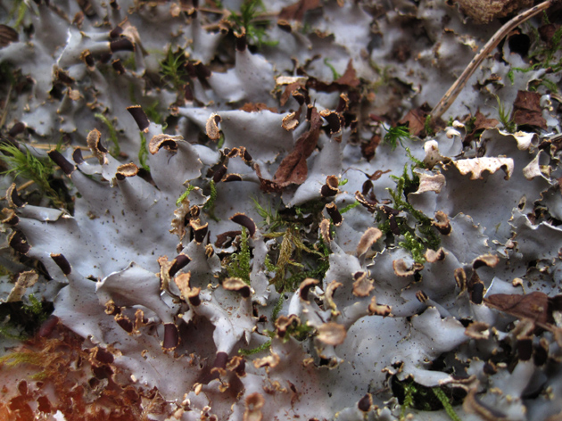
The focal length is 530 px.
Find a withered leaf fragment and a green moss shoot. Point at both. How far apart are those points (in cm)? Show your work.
Withered leaf fragment: pixel (299, 155), depth ≈ 9.7 cm
Green moss shoot: pixel (111, 135), depth ≈ 10.5 cm
Difference across the image ≈ 3.7 cm
Depth difference = 10.5 - 9.7 = 0.8 cm
Distance = √(difference across the image² + depth difference²) = √(3.7² + 0.8²) = 3.8 cm
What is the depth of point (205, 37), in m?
0.111
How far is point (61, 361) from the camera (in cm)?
9.2
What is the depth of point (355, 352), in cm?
8.5
